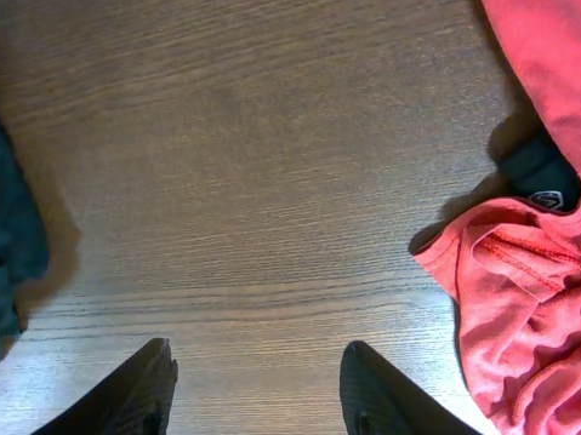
Which sits in front relative to the camera, point [489, 273] or point [225, 345]?
Answer:
point [489, 273]
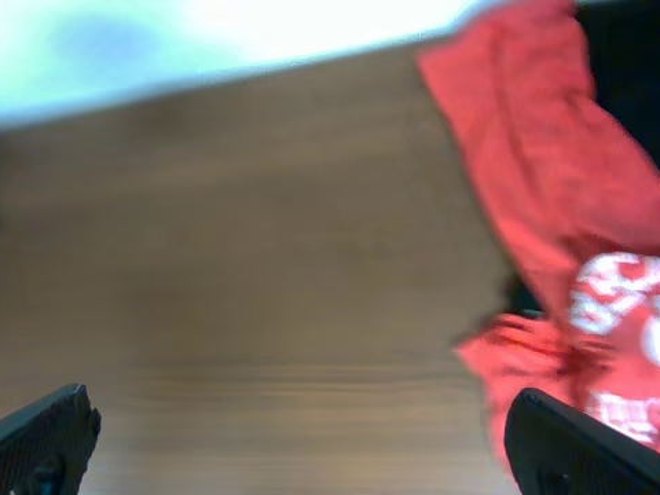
Which sits in front relative to the camera, point [211, 69] or point [278, 418]?
Answer:
point [278, 418]
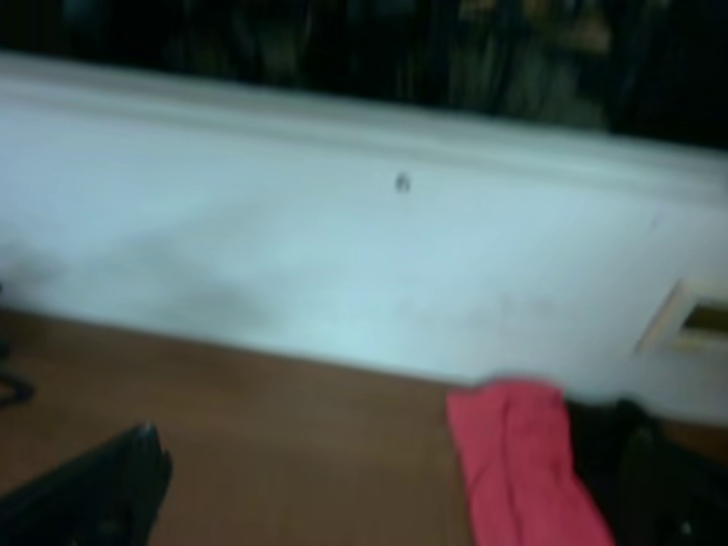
Which sits in front relative to the camera, point [567, 100] or point [225, 436]?
Answer:
point [567, 100]
